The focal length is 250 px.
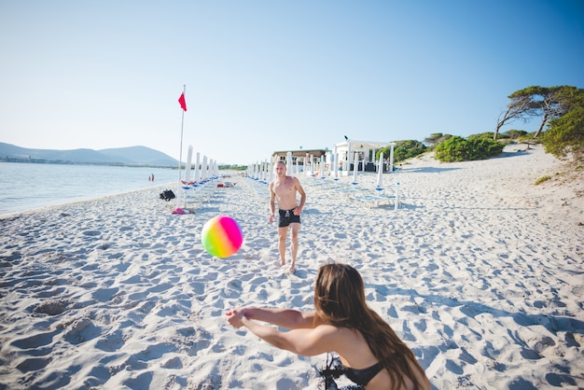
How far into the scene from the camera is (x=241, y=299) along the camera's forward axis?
10.3ft

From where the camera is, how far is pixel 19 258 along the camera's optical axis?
396cm

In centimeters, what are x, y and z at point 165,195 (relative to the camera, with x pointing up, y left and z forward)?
(-2, 526, 1057)

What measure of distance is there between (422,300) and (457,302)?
1.45 feet

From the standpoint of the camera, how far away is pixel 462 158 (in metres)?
23.2

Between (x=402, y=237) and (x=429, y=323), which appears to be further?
(x=402, y=237)

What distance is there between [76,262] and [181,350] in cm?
294

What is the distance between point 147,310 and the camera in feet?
9.18

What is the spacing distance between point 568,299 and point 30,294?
653cm

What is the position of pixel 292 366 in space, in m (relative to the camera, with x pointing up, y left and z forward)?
(-1.41, 0.00, 2.09)

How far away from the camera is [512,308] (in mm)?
3045

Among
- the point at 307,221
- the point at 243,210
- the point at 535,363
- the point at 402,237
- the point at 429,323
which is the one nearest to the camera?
the point at 535,363

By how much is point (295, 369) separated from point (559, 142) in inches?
559

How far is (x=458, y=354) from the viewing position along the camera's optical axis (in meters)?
2.27

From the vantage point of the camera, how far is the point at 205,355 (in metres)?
2.16

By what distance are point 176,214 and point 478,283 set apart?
315 inches

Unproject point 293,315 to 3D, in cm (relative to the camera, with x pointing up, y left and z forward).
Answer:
(-76, -1, 160)

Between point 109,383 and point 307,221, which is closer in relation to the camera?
point 109,383

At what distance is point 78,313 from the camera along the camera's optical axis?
2.60 metres

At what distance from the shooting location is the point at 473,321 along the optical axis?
9.16 ft

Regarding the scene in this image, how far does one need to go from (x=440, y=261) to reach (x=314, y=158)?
41.7 metres

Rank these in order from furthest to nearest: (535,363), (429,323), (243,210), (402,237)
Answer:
(243,210) > (402,237) > (429,323) > (535,363)

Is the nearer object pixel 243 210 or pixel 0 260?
pixel 0 260
